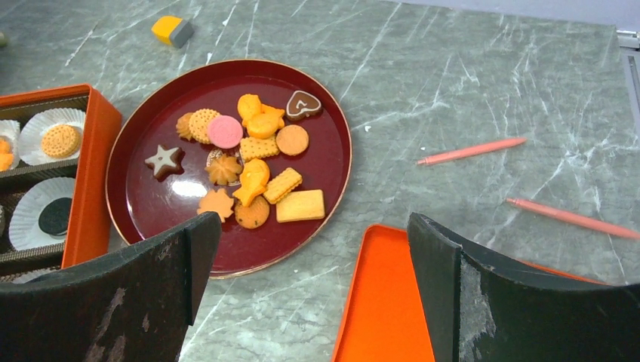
Question: To line up sideways with the dark red plate at <152, 205>, should the gripper move to the left or to the right?
Answer: Left

Question: Does the distance from the fingertips to the pink round, in a straight line, come to at most 100 mm? Reply YES or NO.
Answer: NO

Question: To bring the ridged round biscuit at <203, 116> into line with the stationary gripper, toward which side of the picture should it be moved?
Answer: Right

